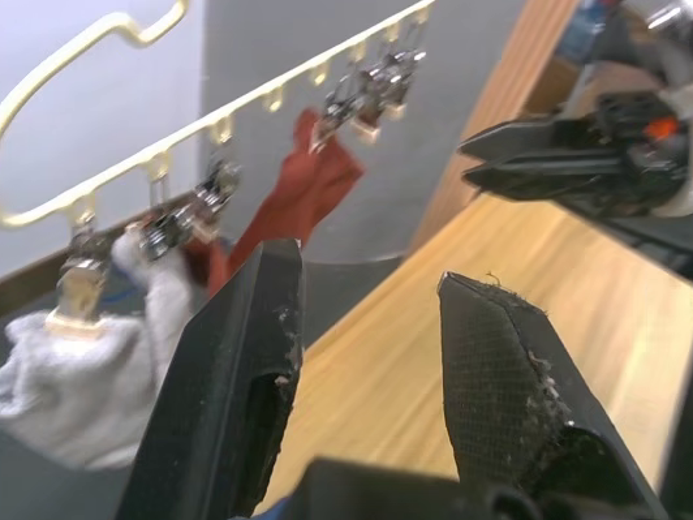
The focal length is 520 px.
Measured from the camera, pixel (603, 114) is 25.0 cm away.
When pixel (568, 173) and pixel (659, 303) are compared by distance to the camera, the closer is pixel (568, 173).
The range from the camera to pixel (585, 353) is 46.4 cm.
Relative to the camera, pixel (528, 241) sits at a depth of 55.2 cm.
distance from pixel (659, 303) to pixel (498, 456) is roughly 56.8 cm
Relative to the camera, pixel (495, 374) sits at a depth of 7.7 cm.
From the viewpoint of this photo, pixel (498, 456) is 7.2 cm away.
